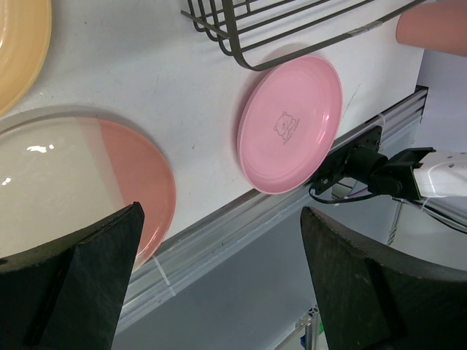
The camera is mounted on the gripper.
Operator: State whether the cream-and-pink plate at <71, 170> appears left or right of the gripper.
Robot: left
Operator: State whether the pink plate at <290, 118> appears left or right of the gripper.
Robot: right
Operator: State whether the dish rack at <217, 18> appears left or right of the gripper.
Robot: left
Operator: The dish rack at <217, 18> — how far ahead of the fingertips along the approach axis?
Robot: approximately 228 mm
